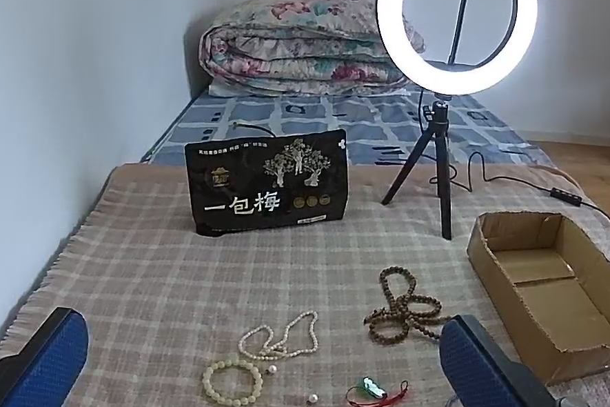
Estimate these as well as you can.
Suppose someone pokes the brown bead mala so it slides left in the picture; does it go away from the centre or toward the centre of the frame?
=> Toward the centre.
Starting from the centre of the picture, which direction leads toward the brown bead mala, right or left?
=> Right.
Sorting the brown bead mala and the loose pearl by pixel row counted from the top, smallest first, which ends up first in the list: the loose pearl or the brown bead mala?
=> The brown bead mala.
